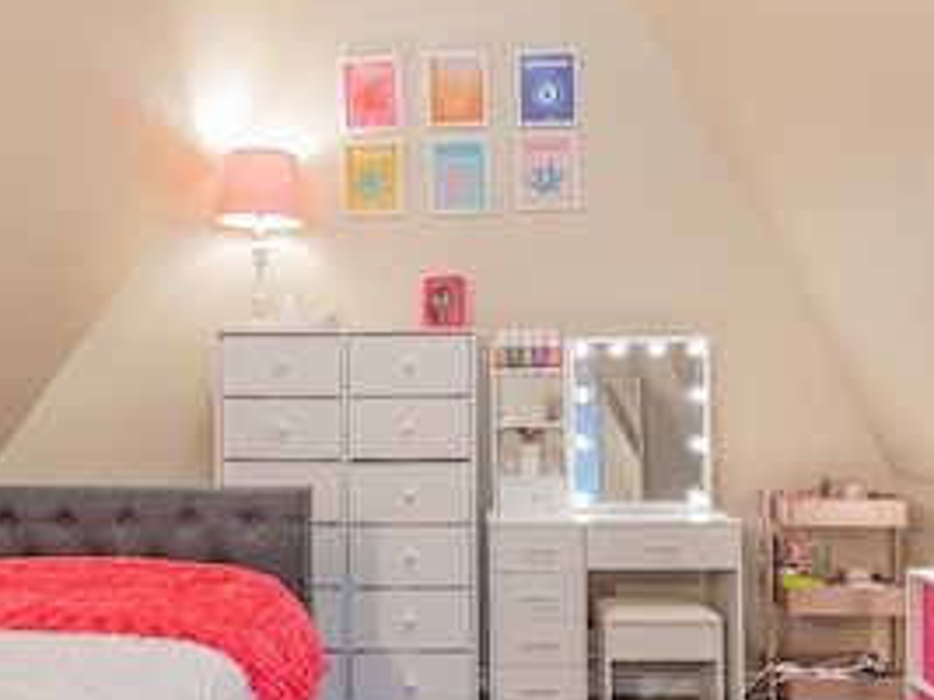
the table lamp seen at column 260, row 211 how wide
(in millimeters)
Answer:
239 millimeters.
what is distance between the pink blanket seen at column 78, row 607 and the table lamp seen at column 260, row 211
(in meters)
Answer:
1.260 meters.
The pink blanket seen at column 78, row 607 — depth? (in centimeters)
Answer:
176.6 centimeters.
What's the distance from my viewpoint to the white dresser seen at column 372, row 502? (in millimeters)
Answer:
2555 millimeters.
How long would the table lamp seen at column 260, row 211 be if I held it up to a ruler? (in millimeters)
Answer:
487 millimeters.
